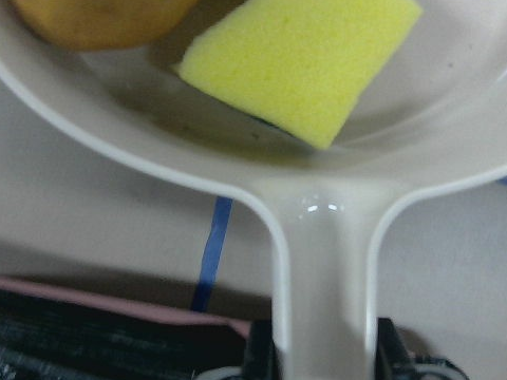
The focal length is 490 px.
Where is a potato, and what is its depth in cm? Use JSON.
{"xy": [74, 21], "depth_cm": 15.8}
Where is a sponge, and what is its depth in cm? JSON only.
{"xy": [293, 60], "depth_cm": 17.0}
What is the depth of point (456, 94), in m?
0.18
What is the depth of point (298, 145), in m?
0.18
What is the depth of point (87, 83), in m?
0.17
